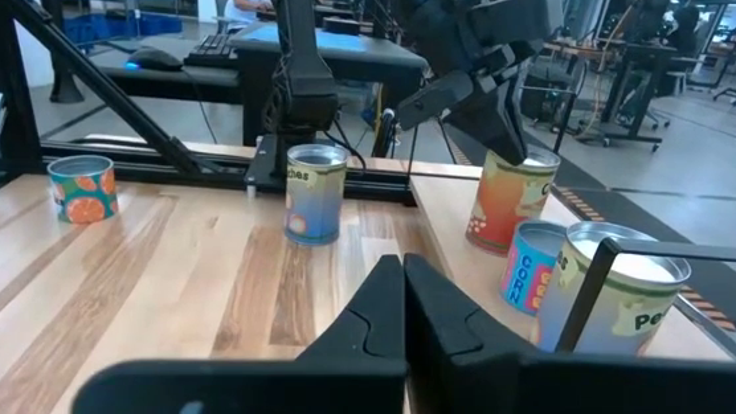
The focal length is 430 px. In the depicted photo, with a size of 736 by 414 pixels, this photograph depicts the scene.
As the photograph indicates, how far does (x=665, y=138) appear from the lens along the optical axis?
4.186 meters

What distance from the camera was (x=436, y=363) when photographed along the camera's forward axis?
0.071 metres

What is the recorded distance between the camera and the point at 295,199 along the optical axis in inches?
18.85

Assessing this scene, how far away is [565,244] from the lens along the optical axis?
0.898 ft

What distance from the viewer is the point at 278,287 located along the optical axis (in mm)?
419

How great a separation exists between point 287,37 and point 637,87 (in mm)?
4201

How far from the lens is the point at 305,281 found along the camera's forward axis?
0.436 m

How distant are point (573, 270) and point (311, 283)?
25.1cm

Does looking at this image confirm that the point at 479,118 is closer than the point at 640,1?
Yes

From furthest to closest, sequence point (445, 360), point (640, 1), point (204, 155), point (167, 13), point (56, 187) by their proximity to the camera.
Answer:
1. point (167, 13)
2. point (640, 1)
3. point (204, 155)
4. point (56, 187)
5. point (445, 360)

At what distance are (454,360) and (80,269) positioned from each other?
0.452 metres

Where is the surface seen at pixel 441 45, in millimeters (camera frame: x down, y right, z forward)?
(-134, 61, 357)

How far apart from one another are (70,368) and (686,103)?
19.624 ft

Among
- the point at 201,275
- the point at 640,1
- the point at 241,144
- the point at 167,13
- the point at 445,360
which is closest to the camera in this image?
the point at 445,360

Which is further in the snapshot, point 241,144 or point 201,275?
point 241,144

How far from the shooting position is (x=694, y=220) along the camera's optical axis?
2.588 metres

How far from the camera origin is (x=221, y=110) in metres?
1.002

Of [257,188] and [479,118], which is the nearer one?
[479,118]

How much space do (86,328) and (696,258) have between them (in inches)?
16.11

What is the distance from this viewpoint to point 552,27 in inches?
12.95

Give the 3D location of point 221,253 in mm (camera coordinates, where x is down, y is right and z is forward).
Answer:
(50, -159, 461)

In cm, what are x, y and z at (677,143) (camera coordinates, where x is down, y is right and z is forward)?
(-59.5, 288.5, 407.6)

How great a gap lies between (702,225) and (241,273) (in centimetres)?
295.6
